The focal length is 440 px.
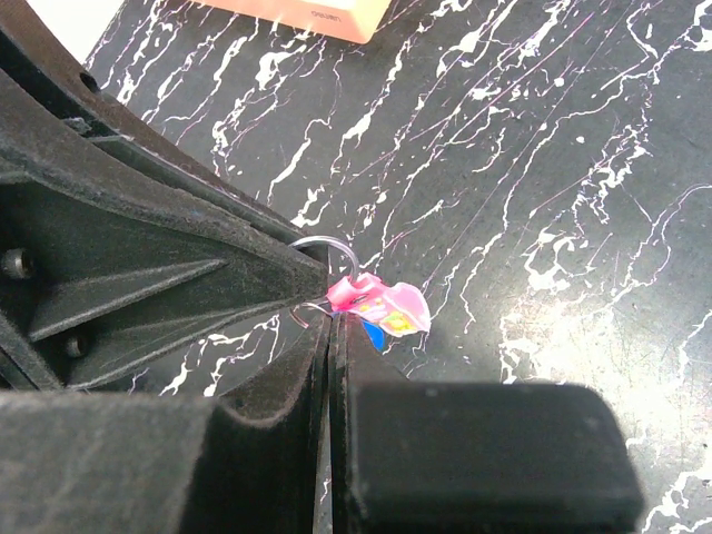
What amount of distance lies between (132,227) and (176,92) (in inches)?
16.42

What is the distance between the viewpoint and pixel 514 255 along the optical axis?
30.2cm

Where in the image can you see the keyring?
(335, 248)

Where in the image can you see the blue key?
(375, 337)

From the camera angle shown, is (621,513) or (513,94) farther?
(513,94)

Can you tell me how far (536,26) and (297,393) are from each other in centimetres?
36.0

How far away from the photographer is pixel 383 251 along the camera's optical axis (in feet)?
1.104

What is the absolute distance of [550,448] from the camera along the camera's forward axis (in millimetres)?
32

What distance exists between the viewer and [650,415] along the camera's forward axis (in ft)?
0.837

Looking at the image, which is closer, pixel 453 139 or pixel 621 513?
pixel 621 513

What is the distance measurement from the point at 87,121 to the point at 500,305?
0.859 ft

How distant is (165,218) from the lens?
0.099 meters

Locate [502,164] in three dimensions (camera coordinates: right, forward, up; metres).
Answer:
(0.106, 0.318, 0.078)

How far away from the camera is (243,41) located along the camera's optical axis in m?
0.438

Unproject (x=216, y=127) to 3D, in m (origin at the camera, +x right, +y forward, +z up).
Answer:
(-0.137, 0.426, 0.140)

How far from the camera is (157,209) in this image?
0.097m

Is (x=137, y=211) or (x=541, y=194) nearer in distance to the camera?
(x=137, y=211)

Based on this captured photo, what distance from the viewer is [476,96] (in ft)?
1.103

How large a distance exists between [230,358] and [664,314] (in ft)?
1.027
